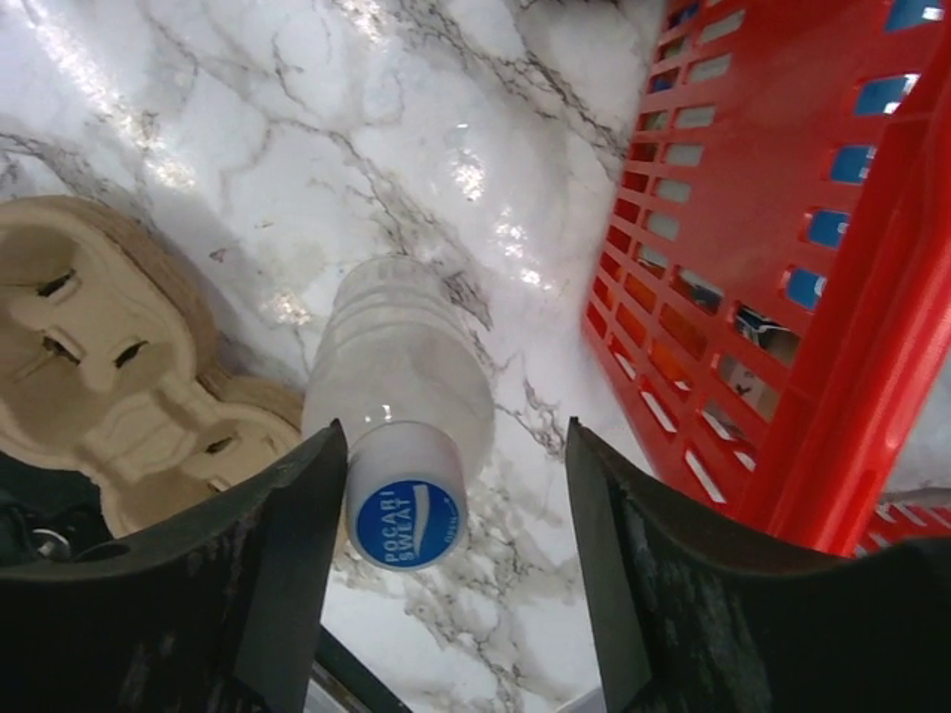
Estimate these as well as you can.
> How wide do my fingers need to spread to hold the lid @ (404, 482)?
Best guess: 2.7 cm.
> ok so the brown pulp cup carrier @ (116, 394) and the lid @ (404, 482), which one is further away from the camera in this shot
I'd go with the brown pulp cup carrier.
